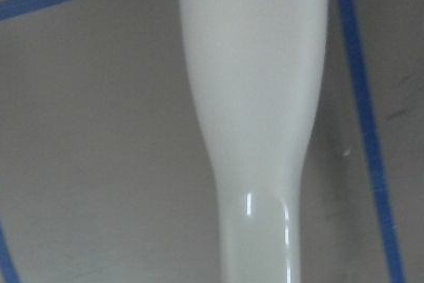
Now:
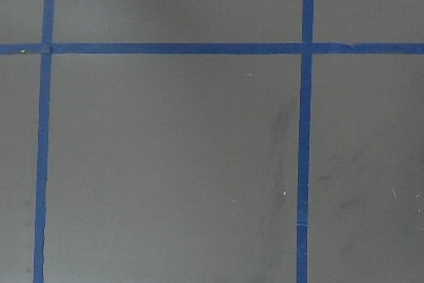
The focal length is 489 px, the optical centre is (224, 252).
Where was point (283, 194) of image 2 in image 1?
[344, 154]
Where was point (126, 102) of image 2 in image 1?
[76, 82]
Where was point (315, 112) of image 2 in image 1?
[363, 17]
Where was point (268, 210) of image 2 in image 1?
[329, 184]
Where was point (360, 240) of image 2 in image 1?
out of view
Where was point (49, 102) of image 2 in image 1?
out of view
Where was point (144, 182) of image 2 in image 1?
[143, 194]
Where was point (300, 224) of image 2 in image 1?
[377, 190]
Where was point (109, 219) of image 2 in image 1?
[111, 260]
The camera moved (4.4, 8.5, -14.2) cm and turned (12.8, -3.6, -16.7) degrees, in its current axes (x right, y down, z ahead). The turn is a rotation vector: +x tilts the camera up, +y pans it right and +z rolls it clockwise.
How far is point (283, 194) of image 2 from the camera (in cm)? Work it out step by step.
Match in image 1: (344, 154)
Lens distortion: small
With the camera's turn undone = (344, 154) rotated by (-12.8, 3.6, 16.7) degrees = (383, 305)
Disparity in y = 305 - 194 = 111 px
Pixels from centre = 305 - 252 = 53 px
Depth = (focal length * move down - pixels from centre * move ahead) / disparity = (489 * 8.5 - 53 * (-14.2)) / 111 = (4156.5 - (-752.6)) / 111 = 4909.1 / 111 = 44.2 cm
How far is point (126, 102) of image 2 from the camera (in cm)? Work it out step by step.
Match in image 1: (76, 82)
Lens distortion: small
With the camera's turn undone = (76, 82) rotated by (-12.8, 3.6, 16.7) degrees = (152, 170)
Disparity in y = 170 - 102 = 68 px
Pixels from centre = 170 - 252 = -82 px
Depth = (focal length * move down - pixels from centre * move ahead) / disparity = (489 * 8.5 - (-82) * (-14.2)) / 68 = (4156.5 - 1164.4) / 68 = 2992.1 / 68 = 44.0 cm
